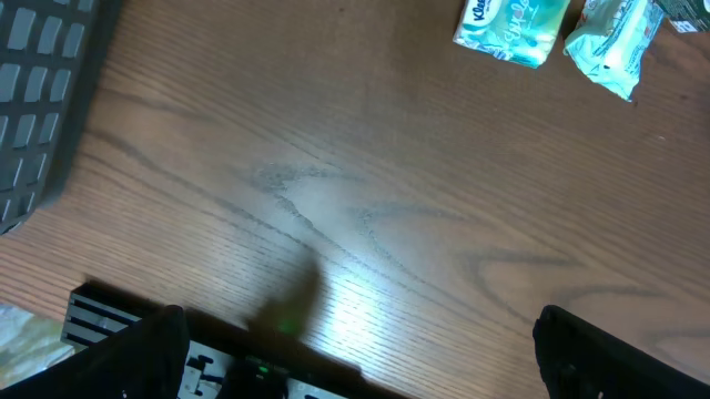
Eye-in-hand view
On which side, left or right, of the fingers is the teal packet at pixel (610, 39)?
right
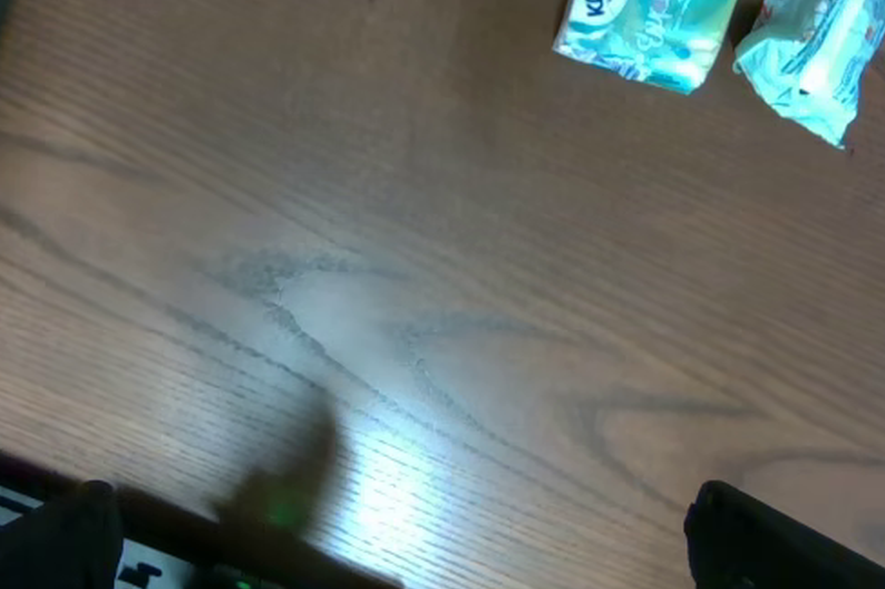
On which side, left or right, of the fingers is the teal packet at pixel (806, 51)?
right
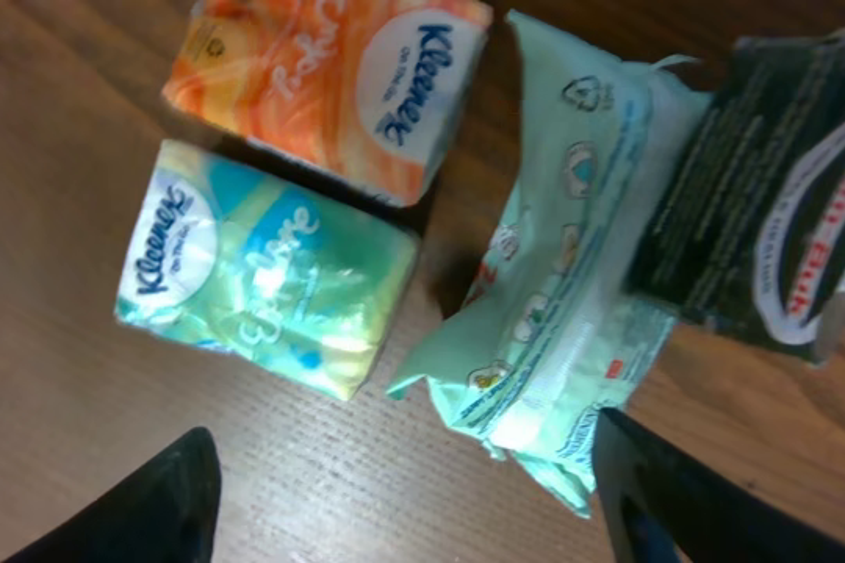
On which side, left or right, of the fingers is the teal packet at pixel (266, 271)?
left
